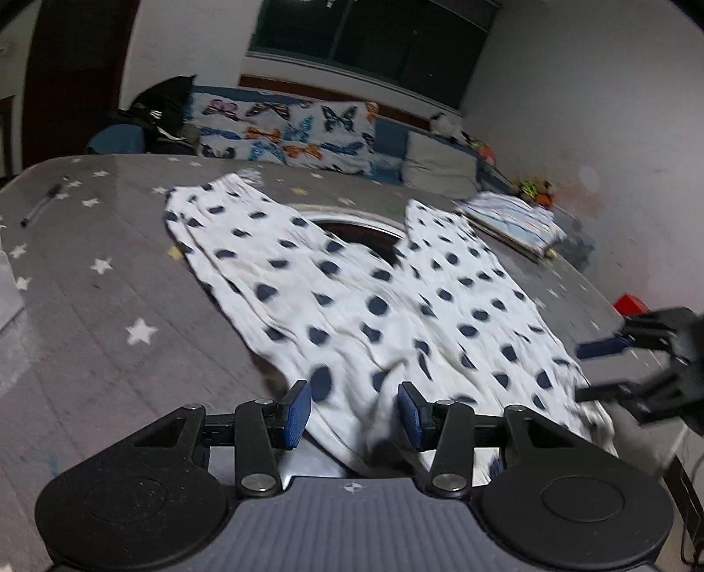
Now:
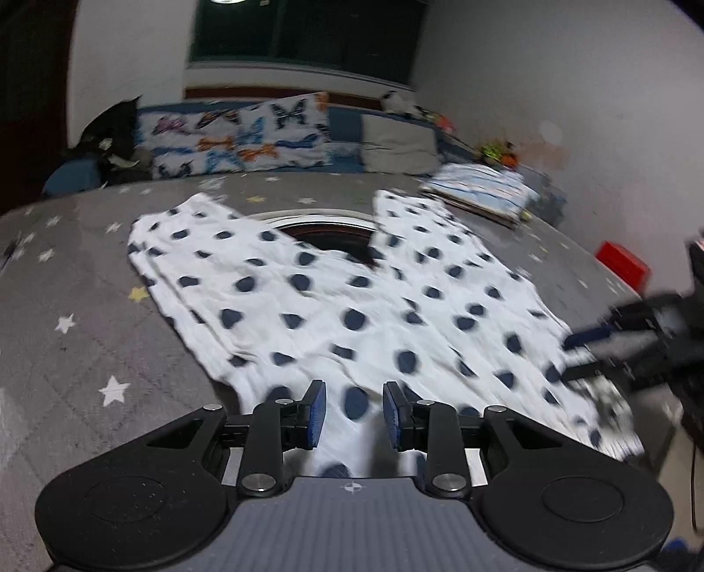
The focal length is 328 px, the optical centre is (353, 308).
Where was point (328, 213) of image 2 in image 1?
[363, 216]
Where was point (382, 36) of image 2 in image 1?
[440, 57]
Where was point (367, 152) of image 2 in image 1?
[408, 168]
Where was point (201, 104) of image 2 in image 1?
[254, 94]
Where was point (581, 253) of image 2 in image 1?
[598, 297]
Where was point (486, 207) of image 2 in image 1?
[514, 238]
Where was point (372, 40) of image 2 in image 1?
[429, 60]
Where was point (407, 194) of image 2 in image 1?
[437, 208]
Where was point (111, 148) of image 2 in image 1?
[160, 119]
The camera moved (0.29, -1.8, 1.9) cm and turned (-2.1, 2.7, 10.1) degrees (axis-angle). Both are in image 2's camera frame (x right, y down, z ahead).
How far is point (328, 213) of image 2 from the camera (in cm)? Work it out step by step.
Match in image 1: (363, 216)
Lens distortion: small
Without the rotation = (363, 216) rotated by (2.1, -2.7, -10.1) degrees = (330, 204)
Shift in y = 204 - 213 = -9 px, too small to triangulate
Depth by eye ~ 43.5 cm
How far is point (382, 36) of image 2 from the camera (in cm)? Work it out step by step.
Match in image 1: (440, 57)
Lens distortion: too large to triangulate
Depth by eye ~ 221.2 cm
